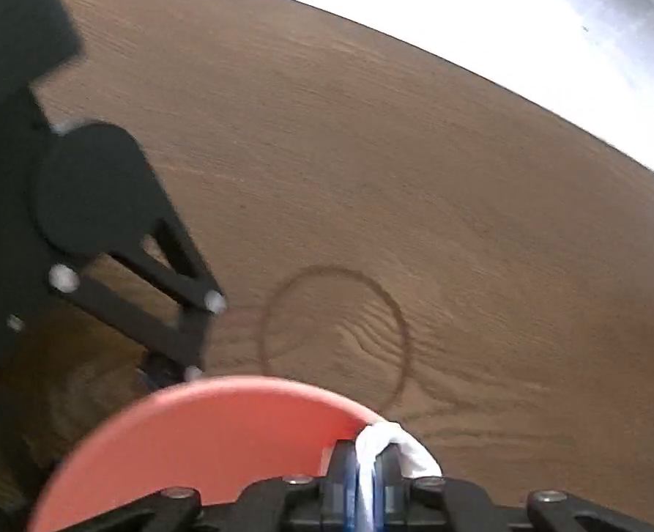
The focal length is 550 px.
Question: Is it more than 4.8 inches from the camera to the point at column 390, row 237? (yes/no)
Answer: yes

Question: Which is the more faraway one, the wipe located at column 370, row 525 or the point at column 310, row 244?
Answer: That would be the point at column 310, row 244.

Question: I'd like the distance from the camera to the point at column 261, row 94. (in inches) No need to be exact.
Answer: It's 11 inches away.

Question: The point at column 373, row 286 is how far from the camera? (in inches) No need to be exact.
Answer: That's 11 inches.

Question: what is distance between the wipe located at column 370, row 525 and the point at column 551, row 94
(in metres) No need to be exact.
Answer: That's roughly 1.74 metres.

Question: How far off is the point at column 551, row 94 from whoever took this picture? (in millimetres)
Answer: The camera is 1575 millimetres from the point at column 551, row 94.

